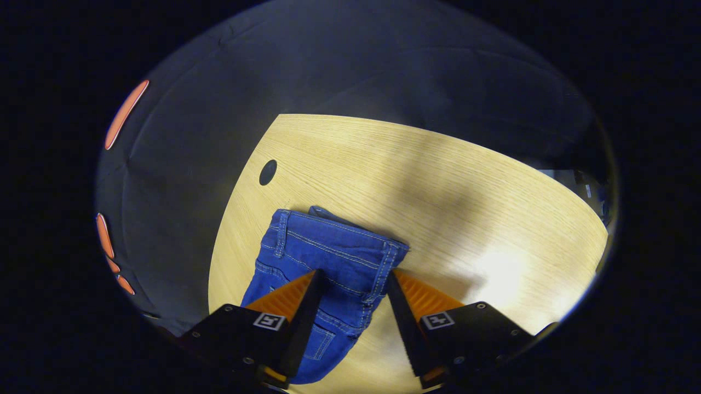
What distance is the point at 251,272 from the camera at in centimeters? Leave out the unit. 23.5
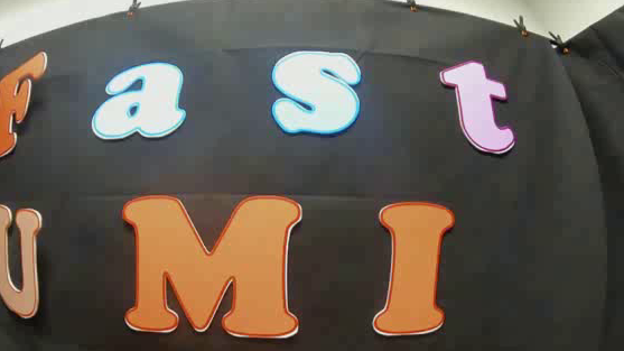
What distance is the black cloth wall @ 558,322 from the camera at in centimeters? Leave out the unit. 65.9
